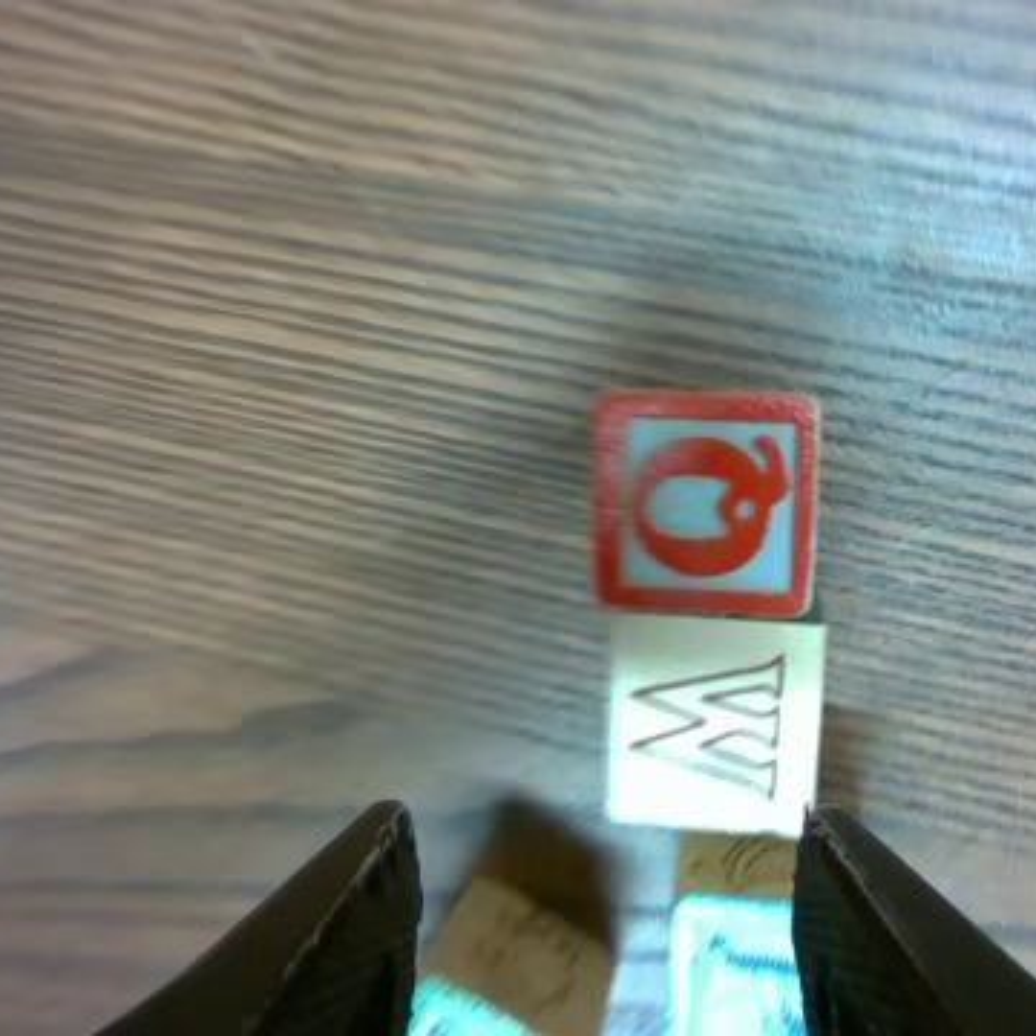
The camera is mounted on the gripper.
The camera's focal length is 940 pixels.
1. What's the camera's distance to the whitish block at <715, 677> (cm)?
around 12.8cm
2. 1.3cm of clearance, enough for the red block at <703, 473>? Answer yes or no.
no
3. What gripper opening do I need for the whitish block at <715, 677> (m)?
around 0.028m
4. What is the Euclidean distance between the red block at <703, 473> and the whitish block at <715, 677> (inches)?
around 1.1in
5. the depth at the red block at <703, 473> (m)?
around 0.124m
